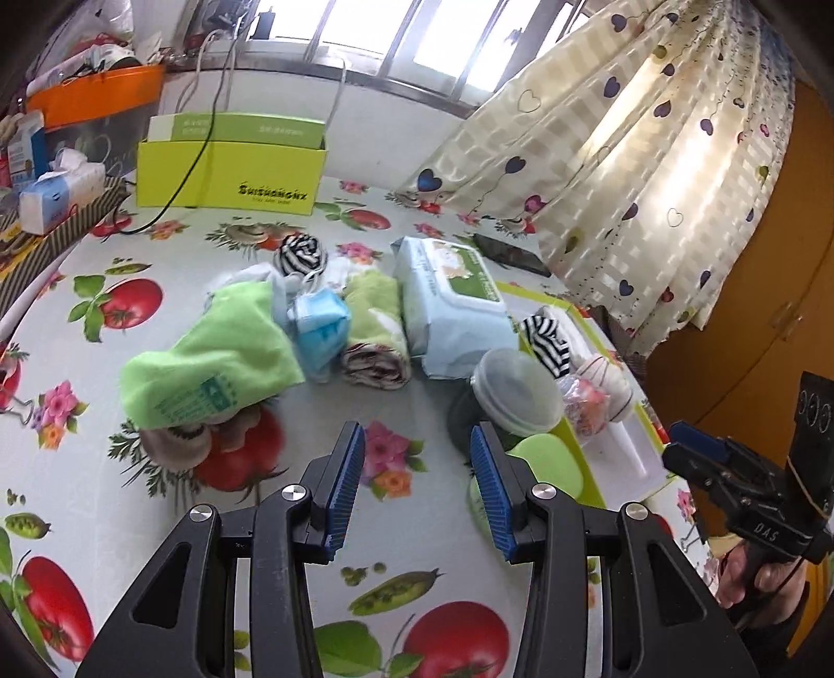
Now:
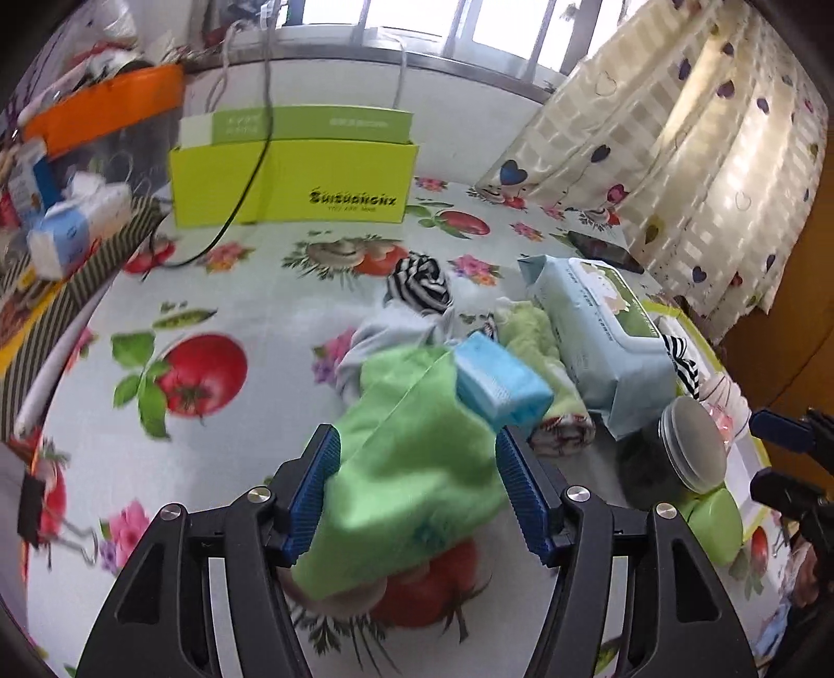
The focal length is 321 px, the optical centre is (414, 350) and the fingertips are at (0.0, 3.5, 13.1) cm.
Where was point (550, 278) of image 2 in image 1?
[403, 254]
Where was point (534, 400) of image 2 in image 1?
[331, 321]
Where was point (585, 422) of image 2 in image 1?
[393, 354]
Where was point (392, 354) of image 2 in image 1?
[233, 286]
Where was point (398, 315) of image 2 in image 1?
[260, 267]
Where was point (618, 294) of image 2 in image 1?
[462, 266]
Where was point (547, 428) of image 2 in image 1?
[354, 353]
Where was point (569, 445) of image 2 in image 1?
[389, 379]
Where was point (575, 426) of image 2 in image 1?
[386, 357]
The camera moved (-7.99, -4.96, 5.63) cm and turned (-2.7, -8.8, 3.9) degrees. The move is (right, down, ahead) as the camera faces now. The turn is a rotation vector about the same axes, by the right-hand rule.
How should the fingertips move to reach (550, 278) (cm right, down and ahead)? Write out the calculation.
Match in image 1: (403, 254)
Lens distortion: too large to triangulate
Estimated depth ≈ 23.4 cm
Right of the camera ≈ 10.7 cm
Down from the camera ≈ -5.7 cm
Offset = (right, down, depth) - fingertips = (10.7, -5.7, 23.4) - (0.0, 3.5, 13.1) = (10.7, -9.2, 10.3) cm
Between the fingers? no
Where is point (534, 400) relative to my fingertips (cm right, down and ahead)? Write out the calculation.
Match in image 1: (331, 321)
Lens distortion: small
With the camera's turn undone = (331, 321) rotated by (2.7, 8.8, -3.9) degrees = (379, 311)
Disparity in x = 379 - 534 = -155 px
Pixels from centre = 379 - 414 = -35 px
Depth = (focal length * move right - pixels from centre * move ahead) / disparity = (321 * (-7.99) - (-35) * 5.63) / (-155) = (-2564.79 - (-197.05)) / (-155) = -2367.74 / (-155) = 15.3 cm
Right of the camera ≈ 6.0 cm
Down from the camera ≈ 2.5 cm
Offset = (right, down, depth) - fingertips = (6.0, 2.5, 15.3) - (0.0, 3.5, 13.1) = (6.0, -1.0, 2.2) cm
Between the fingers? no
